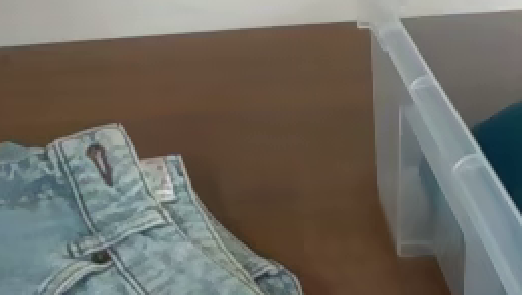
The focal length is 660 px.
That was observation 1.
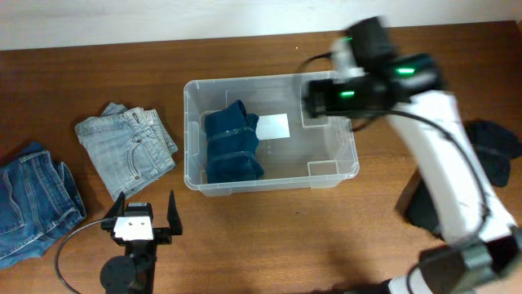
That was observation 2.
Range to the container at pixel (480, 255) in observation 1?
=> Roughly 17.6 centimeters.
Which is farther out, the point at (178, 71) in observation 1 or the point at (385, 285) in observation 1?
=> The point at (178, 71) in observation 1.
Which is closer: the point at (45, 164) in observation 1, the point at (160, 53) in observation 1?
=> The point at (45, 164) in observation 1.
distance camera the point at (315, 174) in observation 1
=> Roughly 42.4 centimeters.
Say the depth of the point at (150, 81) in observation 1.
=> Roughly 54.2 centimeters.
